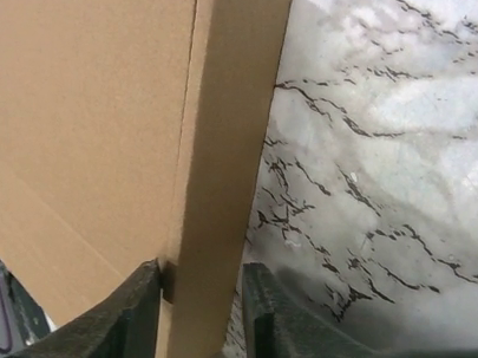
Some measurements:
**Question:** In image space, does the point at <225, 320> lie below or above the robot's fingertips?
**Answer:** below

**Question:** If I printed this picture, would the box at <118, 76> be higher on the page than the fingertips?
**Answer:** yes

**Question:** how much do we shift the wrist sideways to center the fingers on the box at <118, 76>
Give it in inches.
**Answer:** left 1.0 inches

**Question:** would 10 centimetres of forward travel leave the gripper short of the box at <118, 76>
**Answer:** no

